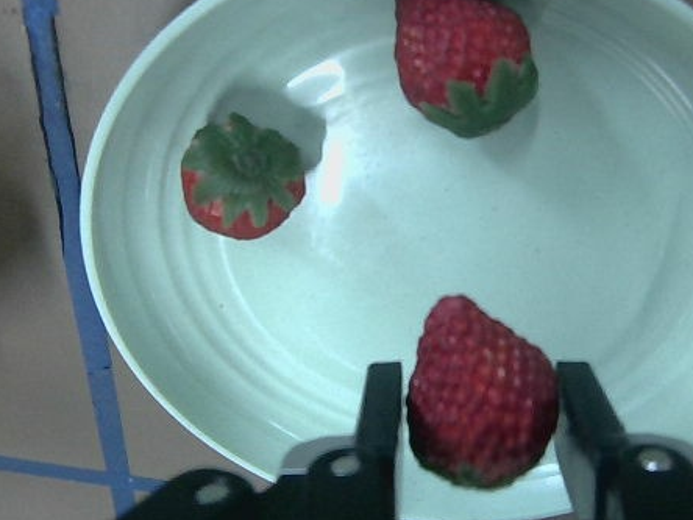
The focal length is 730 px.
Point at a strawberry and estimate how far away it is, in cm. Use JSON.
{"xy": [484, 391], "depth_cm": 13.3}
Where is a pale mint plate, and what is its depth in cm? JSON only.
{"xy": [637, 225], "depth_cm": 20.5}
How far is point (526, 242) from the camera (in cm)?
21.2
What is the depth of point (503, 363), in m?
0.14
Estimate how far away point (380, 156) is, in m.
0.20
